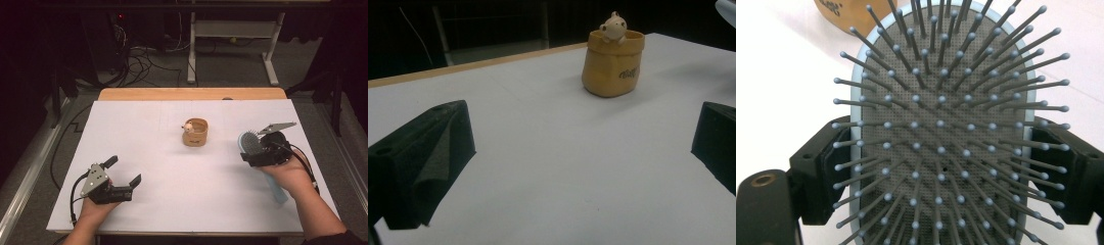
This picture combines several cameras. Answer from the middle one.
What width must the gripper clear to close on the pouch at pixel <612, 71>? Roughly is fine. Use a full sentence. To fit around the pouch at pixel <612, 71>, the fingers should spread 7 cm.
